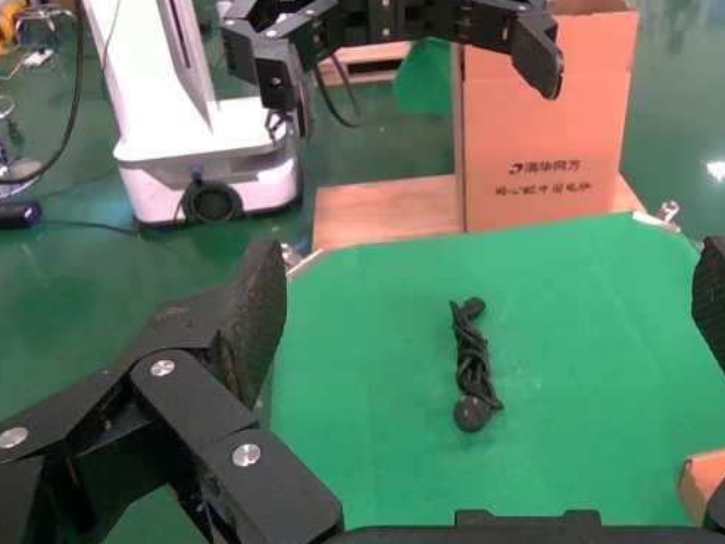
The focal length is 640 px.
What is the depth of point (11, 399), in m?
1.77
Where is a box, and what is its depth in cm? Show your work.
Pixel: (537, 144)
Edge pixels: (454, 107), (626, 102)
Size in the image = √((626 - 454)² + (107 - 102)²) = 172 px
Real size ≈ 40.6 cm
Depth = focal length × real size / size in the image = 640 × 40.6 / 172 = 151.1 cm
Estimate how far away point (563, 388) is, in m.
0.73
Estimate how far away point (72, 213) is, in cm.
253.2
